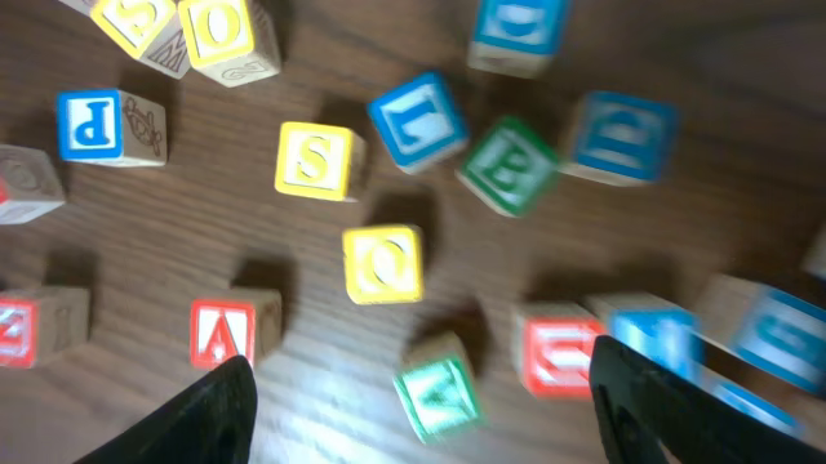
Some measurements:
- Could a parallel gripper set to 2 centimeters close around the yellow cube at pixel 382,249?
1) Yes
2) No
- 2)
- Along the viewing direction, how far away is the yellow cube at pixel 382,249?
1) 17.2 centimeters
2) 31.2 centimeters
- 1)
